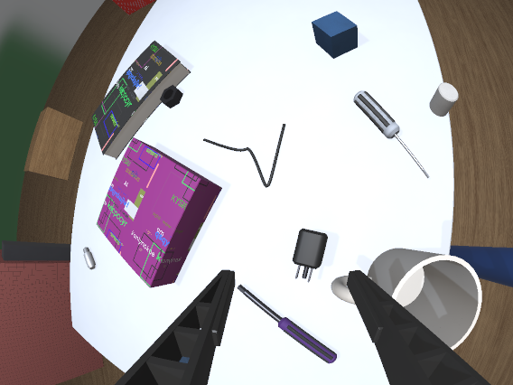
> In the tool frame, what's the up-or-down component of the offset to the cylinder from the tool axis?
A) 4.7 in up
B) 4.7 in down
A) 4.7 in up
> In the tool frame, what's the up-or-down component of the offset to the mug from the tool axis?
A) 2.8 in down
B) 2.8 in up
A) 2.8 in down
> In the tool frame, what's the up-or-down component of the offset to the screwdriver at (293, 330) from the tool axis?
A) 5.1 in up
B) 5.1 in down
B) 5.1 in down
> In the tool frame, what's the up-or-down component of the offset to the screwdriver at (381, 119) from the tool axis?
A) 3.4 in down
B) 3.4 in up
B) 3.4 in up
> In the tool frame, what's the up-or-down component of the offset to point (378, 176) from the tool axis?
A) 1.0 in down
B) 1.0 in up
B) 1.0 in up
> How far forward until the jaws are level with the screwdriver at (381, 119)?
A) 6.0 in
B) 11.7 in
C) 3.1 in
A) 6.0 in
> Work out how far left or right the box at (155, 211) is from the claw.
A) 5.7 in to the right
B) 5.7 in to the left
B) 5.7 in to the left
